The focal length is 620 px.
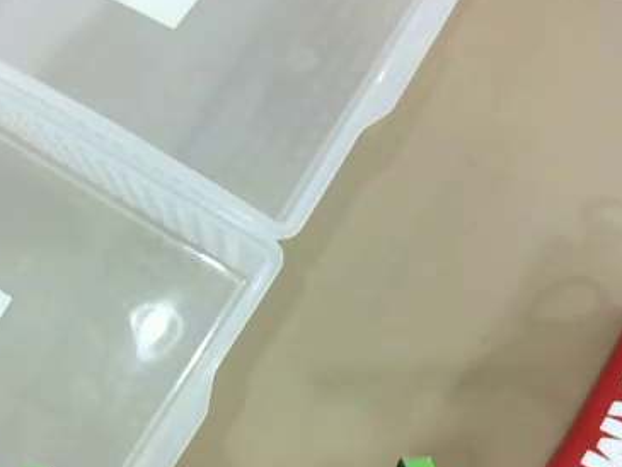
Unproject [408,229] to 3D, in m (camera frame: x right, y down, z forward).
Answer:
(0.050, -0.003, 0.318)

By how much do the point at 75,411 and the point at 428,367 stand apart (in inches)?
7.04

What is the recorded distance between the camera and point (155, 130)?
1.029ft

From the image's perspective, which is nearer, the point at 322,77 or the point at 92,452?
the point at 92,452

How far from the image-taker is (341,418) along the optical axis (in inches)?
11.65

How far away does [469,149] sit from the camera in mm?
330

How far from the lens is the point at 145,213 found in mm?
300

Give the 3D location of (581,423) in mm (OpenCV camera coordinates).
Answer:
(144, 94, 292)

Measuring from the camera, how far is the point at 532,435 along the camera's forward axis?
0.301m

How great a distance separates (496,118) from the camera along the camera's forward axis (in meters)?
0.335

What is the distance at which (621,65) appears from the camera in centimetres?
35.1

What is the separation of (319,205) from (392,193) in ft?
0.128

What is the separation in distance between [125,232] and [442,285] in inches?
6.43

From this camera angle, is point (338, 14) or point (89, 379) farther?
point (338, 14)

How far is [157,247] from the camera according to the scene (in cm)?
30.1

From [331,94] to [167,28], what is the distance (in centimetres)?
9.8

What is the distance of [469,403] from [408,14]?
215mm

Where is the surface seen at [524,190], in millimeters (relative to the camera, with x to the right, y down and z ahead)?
(117, -25, 328)

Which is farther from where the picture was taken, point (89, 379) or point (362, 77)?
point (362, 77)

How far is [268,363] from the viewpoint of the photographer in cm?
29.9

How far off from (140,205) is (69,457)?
0.432ft
